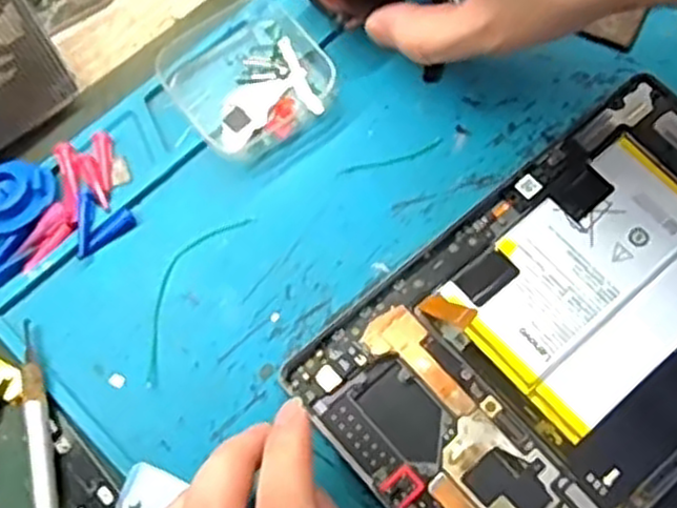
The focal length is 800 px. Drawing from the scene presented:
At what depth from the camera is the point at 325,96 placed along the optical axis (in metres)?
0.350

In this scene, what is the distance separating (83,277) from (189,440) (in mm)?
81

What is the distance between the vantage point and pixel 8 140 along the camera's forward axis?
0.353m

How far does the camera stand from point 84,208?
0.335 meters

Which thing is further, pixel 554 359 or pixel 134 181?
pixel 134 181

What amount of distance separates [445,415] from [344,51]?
6.53 inches

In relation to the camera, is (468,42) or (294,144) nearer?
(468,42)

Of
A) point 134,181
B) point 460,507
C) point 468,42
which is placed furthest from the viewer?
point 134,181

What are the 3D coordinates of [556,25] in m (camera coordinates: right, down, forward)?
(0.081, -0.084, 0.294)

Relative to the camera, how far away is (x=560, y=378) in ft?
0.963

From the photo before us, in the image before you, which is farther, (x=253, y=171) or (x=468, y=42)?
(x=253, y=171)

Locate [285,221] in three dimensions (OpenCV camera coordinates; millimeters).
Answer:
(-21, -13, 335)

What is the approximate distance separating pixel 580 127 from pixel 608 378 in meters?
0.109

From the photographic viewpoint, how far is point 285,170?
34.4cm

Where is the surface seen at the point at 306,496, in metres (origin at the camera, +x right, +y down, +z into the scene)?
(-0.009, 0.074, 0.240)

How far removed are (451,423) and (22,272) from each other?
18.0 cm

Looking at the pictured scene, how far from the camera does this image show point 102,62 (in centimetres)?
37.8

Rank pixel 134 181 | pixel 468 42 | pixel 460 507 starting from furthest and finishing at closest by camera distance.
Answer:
pixel 134 181 > pixel 468 42 > pixel 460 507

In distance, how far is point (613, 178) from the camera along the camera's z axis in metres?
0.325

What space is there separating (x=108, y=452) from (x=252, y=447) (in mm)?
68

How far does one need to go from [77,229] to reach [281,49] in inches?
4.59

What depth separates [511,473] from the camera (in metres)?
0.280

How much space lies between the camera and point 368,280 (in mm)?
322
